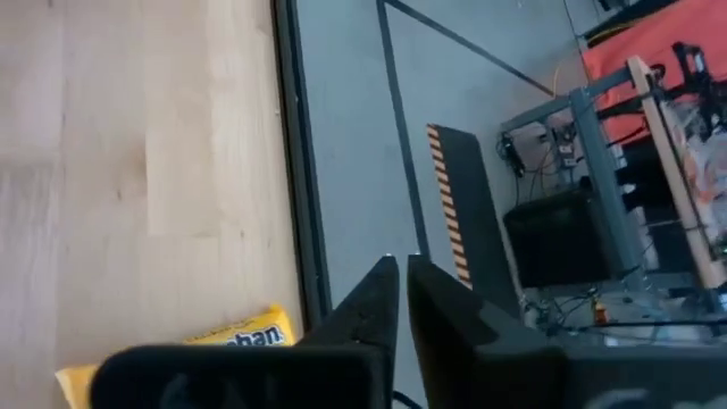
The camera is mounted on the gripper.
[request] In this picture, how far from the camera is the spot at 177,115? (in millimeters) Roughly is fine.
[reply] 281 millimeters.
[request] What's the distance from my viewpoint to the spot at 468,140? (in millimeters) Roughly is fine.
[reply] 2207 millimeters.
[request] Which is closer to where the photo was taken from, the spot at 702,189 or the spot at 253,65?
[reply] The spot at 253,65.
